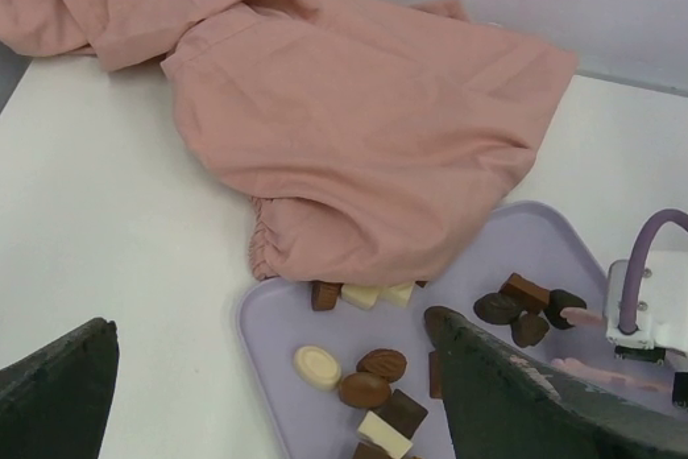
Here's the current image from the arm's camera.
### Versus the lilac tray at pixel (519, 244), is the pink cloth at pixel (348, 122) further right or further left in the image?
Left

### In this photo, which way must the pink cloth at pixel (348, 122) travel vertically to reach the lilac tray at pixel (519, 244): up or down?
Down

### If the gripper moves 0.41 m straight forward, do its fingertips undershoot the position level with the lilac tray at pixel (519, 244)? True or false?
False

